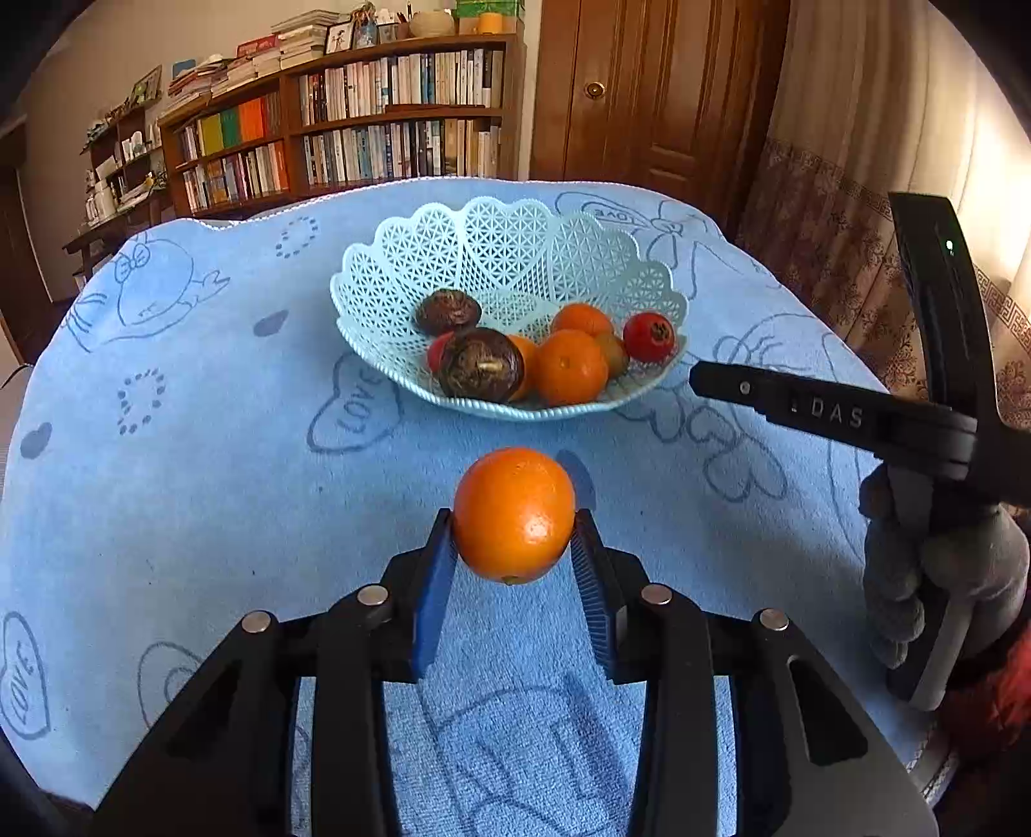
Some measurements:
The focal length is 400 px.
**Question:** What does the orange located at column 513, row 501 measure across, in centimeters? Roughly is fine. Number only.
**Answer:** 3

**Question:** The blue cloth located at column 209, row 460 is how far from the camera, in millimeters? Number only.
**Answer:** 181

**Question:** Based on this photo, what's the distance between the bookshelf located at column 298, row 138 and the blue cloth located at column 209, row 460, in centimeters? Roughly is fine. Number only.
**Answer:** 151

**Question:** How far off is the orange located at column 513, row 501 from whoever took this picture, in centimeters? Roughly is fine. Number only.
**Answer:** 10

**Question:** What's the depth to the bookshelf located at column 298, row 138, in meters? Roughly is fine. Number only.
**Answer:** 1.03

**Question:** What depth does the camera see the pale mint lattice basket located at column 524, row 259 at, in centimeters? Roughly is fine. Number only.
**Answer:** 30

